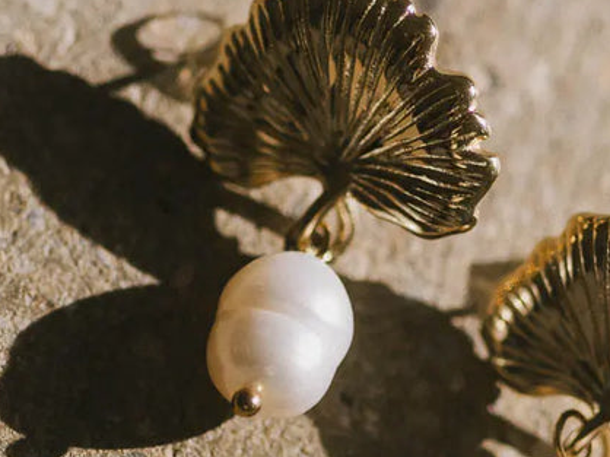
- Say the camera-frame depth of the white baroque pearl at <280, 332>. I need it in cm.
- 15.0 centimetres.
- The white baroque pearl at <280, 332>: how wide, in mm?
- It's about 9 millimetres across.
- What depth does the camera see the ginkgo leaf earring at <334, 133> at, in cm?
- It's about 15.8 centimetres away.
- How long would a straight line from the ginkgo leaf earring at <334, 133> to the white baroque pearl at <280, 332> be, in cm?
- It comes to 1.7 centimetres.
